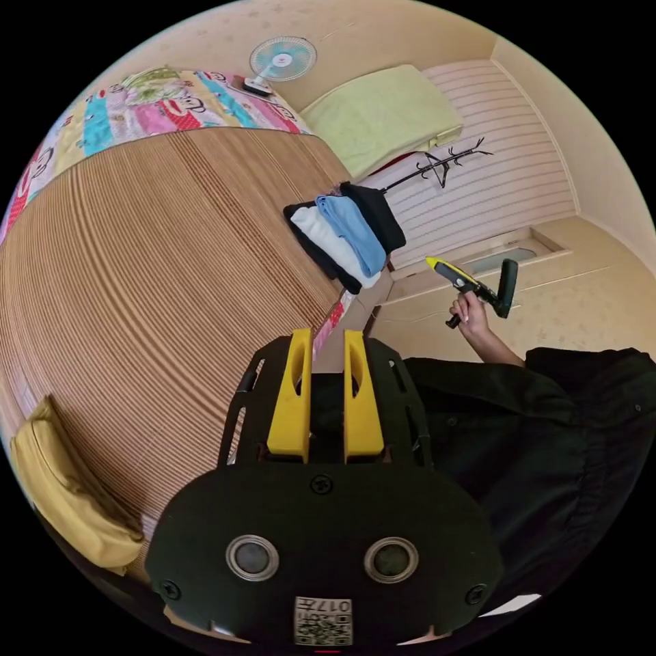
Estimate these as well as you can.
1. Which is the more distant of pixel (x=197, y=473) and pixel (x=269, y=337)?
pixel (x=269, y=337)
2. Guess how far pixel (x=372, y=231) is from the lens. I need it in cm.
72.4
3. Find the real distance, not the image one, between pixel (x=372, y=231) and pixel (x=197, y=473). I need it in cm.
93.5
